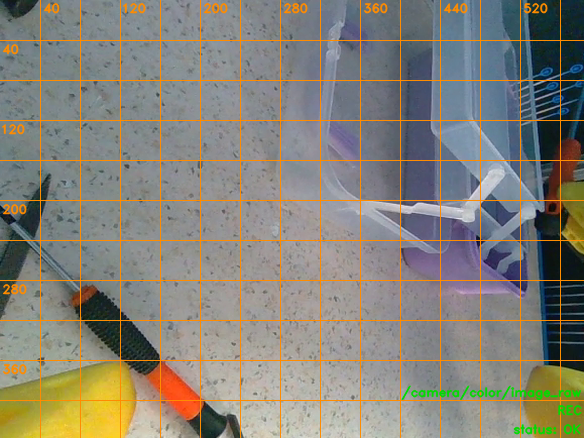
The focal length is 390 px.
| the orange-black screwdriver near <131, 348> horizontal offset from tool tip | 8 cm left |
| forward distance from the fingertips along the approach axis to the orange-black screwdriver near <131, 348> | 6 cm |
